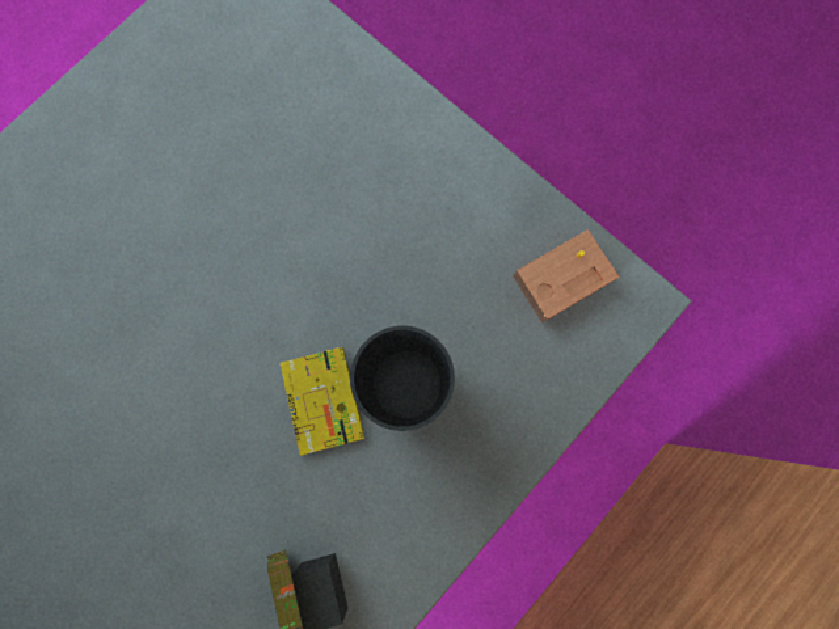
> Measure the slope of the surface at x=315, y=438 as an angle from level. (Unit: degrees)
0 deg
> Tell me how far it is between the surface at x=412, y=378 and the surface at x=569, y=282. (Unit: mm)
215 millimetres
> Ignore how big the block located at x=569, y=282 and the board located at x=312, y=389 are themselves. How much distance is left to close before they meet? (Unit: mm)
221 millimetres
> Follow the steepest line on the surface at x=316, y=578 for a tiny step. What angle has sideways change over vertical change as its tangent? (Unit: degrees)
90 deg
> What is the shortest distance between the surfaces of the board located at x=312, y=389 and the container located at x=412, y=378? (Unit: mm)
19 millimetres
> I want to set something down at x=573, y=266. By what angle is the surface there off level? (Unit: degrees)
1 deg
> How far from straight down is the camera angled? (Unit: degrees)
10 deg
